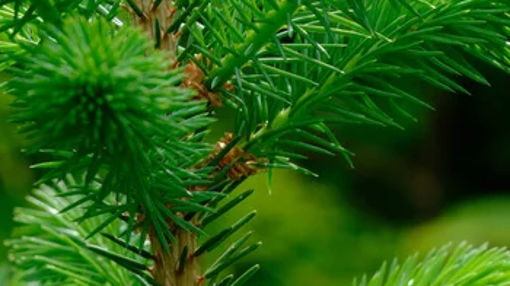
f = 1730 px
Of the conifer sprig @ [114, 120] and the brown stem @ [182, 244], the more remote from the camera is the brown stem.
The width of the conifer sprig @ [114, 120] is 3.5cm.
